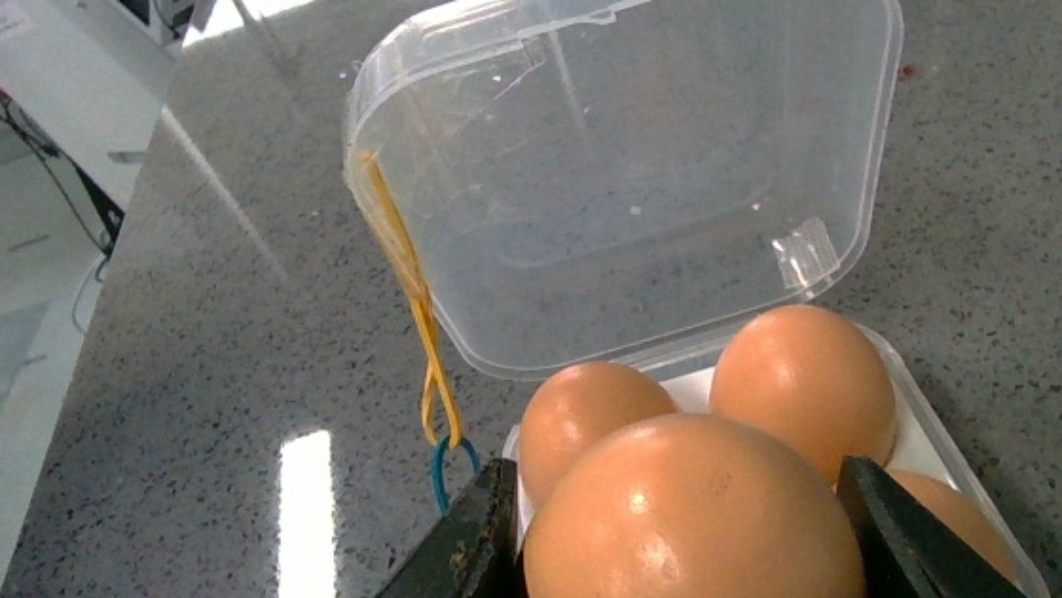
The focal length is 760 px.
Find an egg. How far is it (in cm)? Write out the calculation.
Pixel: (695, 572)
Edges: (526, 587), (863, 587)
Size in the image = 863 − 526 = 337 px
Physical size ≈ 3.6 cm
Depth = focal length × physical size ÷ size in the image = 760 × 3.6 ÷ 337 = 8.1 cm
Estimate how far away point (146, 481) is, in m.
0.257
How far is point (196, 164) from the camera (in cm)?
41.8
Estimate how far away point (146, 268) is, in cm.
35.3
